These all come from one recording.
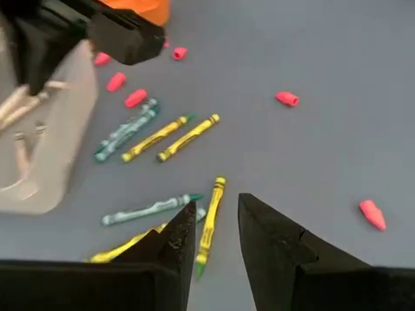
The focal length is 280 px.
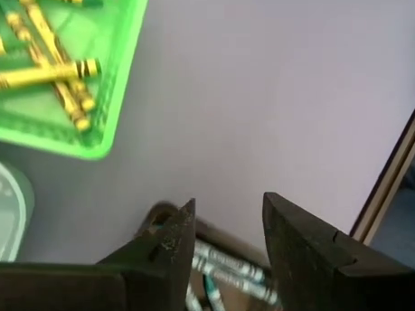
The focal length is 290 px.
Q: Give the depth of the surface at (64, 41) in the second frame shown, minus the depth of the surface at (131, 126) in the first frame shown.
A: -0.111m
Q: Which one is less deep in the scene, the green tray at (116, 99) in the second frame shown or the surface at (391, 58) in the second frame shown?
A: The green tray at (116, 99) in the second frame shown
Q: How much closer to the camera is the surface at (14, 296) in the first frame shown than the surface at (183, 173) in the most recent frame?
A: 0.176m
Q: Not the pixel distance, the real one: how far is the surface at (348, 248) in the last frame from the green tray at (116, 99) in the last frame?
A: Approx. 0.114m
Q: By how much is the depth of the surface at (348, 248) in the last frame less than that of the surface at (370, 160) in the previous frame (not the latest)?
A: 0.213m
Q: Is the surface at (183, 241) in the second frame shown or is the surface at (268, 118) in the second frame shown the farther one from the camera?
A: The surface at (268, 118) in the second frame shown
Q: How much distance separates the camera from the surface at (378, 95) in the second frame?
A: Approx. 0.265m
